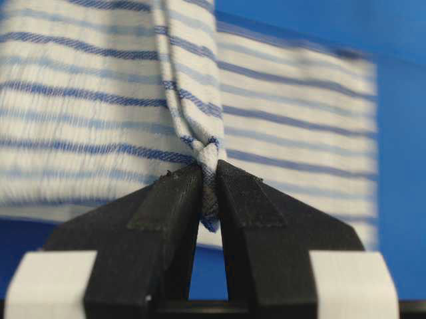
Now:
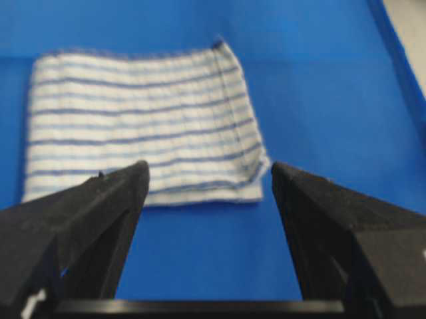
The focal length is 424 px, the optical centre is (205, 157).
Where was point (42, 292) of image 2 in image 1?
on the gripper
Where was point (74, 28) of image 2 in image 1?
out of view
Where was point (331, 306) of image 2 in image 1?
on the gripper
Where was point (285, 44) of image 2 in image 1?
out of view
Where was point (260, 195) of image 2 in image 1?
hidden
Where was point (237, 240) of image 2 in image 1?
out of view
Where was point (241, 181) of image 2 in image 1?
hidden
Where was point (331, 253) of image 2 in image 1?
on the gripper
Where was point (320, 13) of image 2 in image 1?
out of view
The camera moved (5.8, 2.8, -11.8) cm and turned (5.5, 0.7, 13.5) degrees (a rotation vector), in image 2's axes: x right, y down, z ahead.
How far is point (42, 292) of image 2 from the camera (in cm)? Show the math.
Match in image 1: it moves with the camera, so can't triangulate
Estimated depth ~ 8.8 cm
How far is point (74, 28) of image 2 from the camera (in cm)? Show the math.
Match in image 1: out of view, so can't triangulate
Estimated depth ~ 39.8 cm
